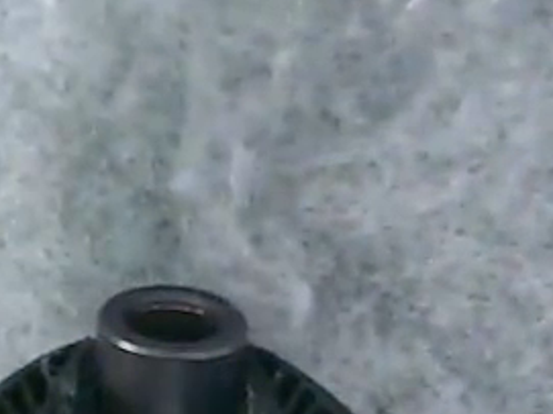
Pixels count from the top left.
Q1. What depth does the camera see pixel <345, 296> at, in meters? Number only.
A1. 0.126

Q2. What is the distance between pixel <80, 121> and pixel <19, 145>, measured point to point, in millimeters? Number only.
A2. 9

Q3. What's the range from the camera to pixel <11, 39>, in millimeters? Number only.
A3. 115

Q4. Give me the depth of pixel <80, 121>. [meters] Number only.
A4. 0.118

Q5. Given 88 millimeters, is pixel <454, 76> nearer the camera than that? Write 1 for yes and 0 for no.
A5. 0

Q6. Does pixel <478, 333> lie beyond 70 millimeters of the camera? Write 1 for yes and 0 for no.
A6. 1

